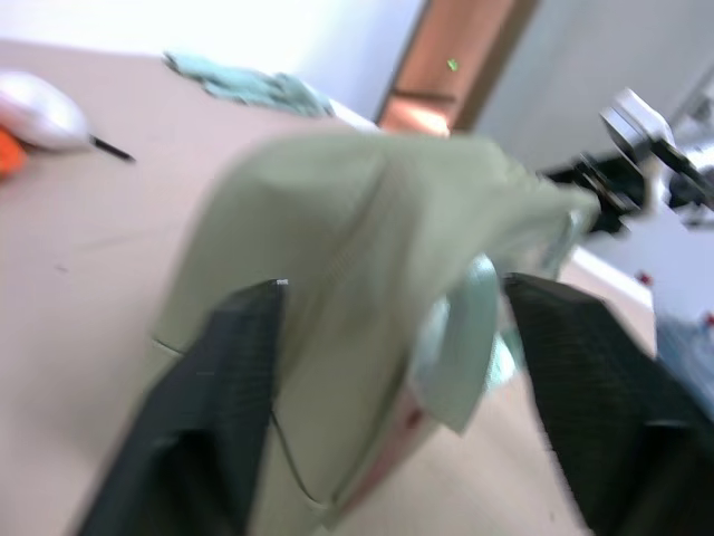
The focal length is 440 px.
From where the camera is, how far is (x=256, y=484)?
77 millimetres

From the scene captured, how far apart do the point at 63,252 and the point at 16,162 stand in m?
0.088

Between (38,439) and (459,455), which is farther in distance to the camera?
(459,455)

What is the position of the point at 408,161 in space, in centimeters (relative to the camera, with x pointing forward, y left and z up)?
(13.1, -1.6, 3.2)

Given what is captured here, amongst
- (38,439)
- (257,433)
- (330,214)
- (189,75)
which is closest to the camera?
(257,433)

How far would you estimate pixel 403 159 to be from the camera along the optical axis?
0.430 ft

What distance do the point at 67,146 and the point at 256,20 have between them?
0.557 m

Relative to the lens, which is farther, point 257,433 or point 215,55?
point 215,55

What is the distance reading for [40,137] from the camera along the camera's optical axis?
33.8cm

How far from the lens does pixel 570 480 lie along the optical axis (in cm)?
7.3

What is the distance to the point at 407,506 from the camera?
0.720 feet

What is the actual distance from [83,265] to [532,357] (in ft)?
0.903

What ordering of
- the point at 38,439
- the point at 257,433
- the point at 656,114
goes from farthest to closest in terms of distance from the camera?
the point at 656,114 → the point at 38,439 → the point at 257,433

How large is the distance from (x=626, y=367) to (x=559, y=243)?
14.2 centimetres

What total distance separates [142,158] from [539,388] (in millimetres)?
416

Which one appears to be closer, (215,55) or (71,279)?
(71,279)

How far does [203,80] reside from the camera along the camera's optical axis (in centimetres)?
66.6

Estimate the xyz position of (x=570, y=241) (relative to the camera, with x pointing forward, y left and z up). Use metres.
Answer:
(0.199, -0.097, 0.012)

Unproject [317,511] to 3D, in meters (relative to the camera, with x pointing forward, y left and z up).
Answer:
(0.128, 0.011, -0.072)

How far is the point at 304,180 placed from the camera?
132 mm

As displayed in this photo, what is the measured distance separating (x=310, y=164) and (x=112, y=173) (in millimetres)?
303

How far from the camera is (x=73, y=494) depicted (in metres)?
0.170

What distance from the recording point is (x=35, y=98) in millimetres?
328
